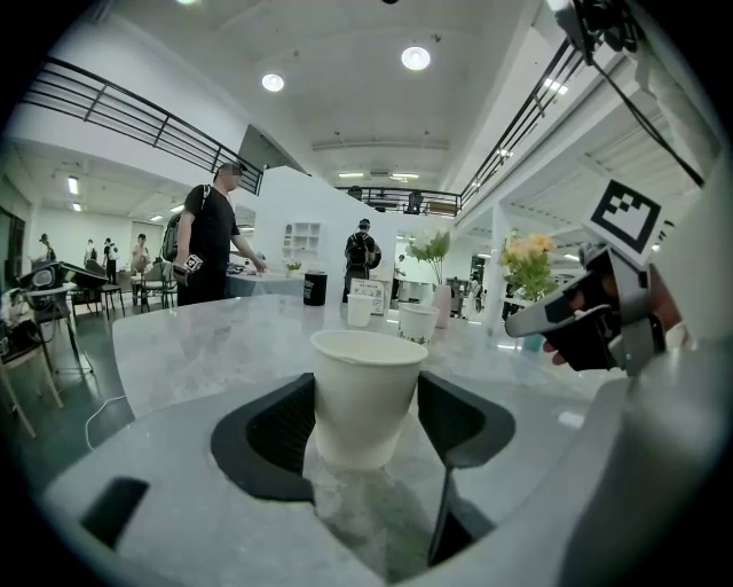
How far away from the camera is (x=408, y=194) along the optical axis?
17.113 feet

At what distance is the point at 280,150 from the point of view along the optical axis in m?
4.322

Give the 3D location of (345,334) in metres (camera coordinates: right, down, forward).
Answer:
(-0.013, 0.027, 0.102)

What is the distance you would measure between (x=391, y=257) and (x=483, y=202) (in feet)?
7.617

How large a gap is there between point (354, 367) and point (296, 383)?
0.103 feet

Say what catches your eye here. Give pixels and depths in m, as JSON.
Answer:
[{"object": "white paper cup", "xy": [368, 394], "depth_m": 0.069}]

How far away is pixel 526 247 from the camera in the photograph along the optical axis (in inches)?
13.03

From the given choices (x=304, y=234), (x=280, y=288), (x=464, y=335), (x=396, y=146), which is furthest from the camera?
(x=396, y=146)

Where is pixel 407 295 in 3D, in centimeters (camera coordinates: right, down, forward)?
(129.9, 19.3, 554.5)

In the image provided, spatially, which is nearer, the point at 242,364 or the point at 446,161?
the point at 242,364

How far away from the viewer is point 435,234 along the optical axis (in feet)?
1.485

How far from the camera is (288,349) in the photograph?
265mm

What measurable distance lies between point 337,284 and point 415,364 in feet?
12.309

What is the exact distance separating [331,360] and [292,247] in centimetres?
417.6

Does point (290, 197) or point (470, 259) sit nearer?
point (290, 197)

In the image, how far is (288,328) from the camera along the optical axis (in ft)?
1.175

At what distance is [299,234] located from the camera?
3721 mm

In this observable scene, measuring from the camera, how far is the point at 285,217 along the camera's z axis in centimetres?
379.1
